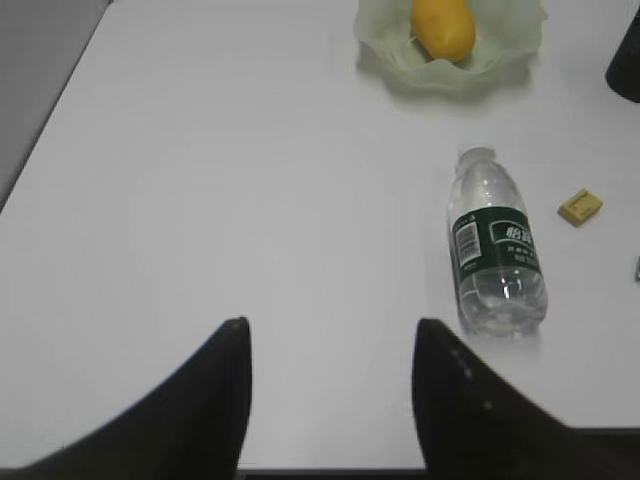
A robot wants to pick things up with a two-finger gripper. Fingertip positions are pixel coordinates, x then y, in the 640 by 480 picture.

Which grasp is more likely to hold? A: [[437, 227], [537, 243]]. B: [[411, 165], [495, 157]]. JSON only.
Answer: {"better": "A", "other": "off_balance"}

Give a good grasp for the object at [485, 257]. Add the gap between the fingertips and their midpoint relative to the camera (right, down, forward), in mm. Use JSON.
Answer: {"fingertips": [[436, 228], [532, 229]], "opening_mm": 77, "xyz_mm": [135, 5, 405]}

